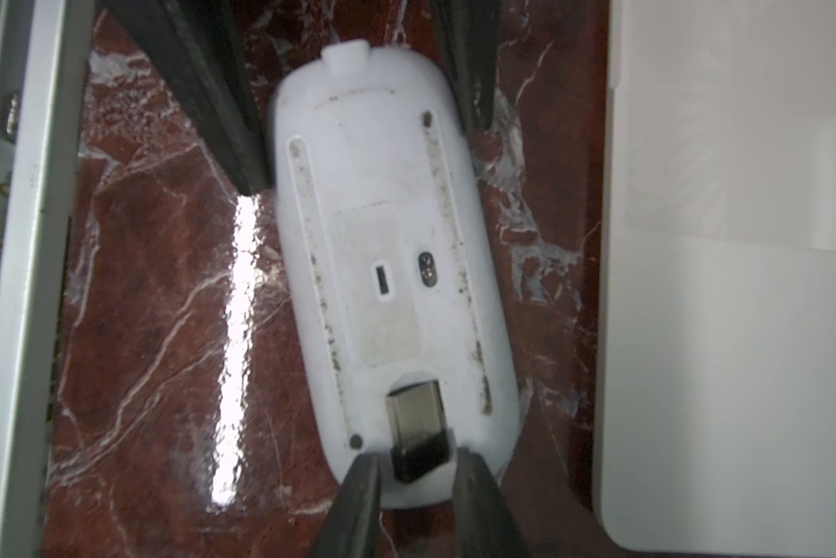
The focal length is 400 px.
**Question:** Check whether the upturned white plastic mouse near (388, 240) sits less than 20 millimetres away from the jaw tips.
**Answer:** Nope

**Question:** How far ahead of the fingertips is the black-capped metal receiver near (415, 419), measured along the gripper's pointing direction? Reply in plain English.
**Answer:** The approach depth from the fingertips to the black-capped metal receiver near (415, 419) is about 0.2 inches.

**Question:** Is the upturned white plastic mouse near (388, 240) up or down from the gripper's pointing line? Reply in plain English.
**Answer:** For pointing at the upturned white plastic mouse near (388, 240), the required vertical shift in the tool frame is up.

